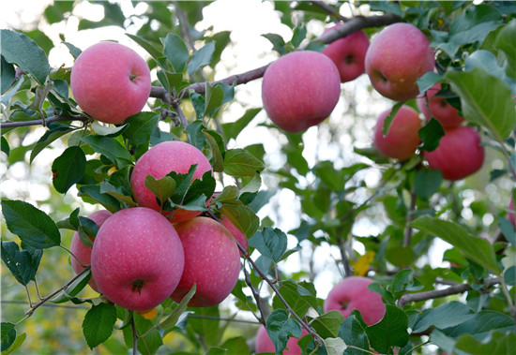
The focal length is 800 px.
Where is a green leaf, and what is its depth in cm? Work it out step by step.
Pixel: (461, 241)
Edges: (418, 217), (501, 270)
Size in pixels = √((501 - 418)² + (270 - 217)²) = 98 px
Physical size ≈ 7.6 cm
Distance from the camera = focal length · physical size / size in pixels = 800 · 7.6 / 98 = 62.0 cm
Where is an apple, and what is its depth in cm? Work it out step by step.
Pixel: (137, 258)
Edges: (137, 207), (137, 310)
Size in pixels = 310 - 207 = 103 px
Physical size ≈ 8.5 cm
Distance from the camera = focal length · physical size / size in pixels = 800 · 8.5 / 103 = 66.0 cm
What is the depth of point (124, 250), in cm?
65.0
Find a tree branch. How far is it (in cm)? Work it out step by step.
Pixel: (442, 292)
Edges: (398, 302), (499, 281)
Size in pixels = √((499 - 398)² + (302 - 281)²) = 103 px
Physical size ≈ 11.7 cm
Distance from the camera = focal length · physical size / size in pixels = 800 · 11.7 / 103 = 90.9 cm
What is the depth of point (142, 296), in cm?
67.3
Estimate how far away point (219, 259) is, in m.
0.707
